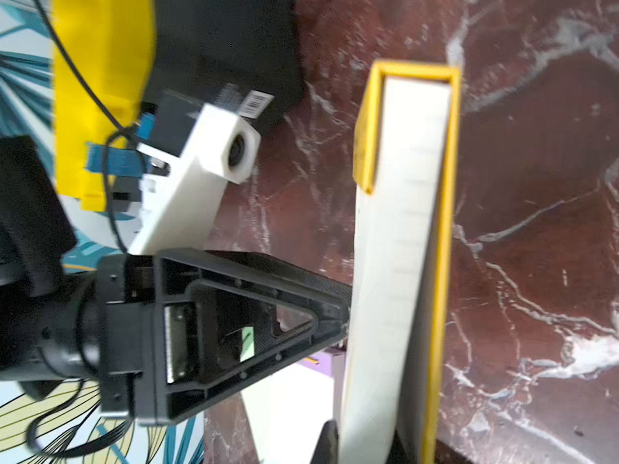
Need the farther of the spot at pixel (x=117, y=19) and the yellow back cover @ (x=444, y=264) from the camera.
A) the spot at pixel (x=117, y=19) B) the yellow back cover @ (x=444, y=264)
Answer: A) the spot at pixel (x=117, y=19)
Need the farther of the spot at pixel (x=618, y=305) and the spot at pixel (x=478, y=161) from the camera.
A) the spot at pixel (x=478, y=161) B) the spot at pixel (x=618, y=305)
Answer: A) the spot at pixel (x=478, y=161)
Need the farther of the spot at pixel (x=136, y=335) and the spot at pixel (x=314, y=96) from the camera.
A) the spot at pixel (x=136, y=335) B) the spot at pixel (x=314, y=96)
Answer: B) the spot at pixel (x=314, y=96)
Need the farther of the spot at pixel (x=29, y=349) and the spot at pixel (x=308, y=433) from the camera.
A) the spot at pixel (x=29, y=349) B) the spot at pixel (x=308, y=433)
Answer: B) the spot at pixel (x=308, y=433)
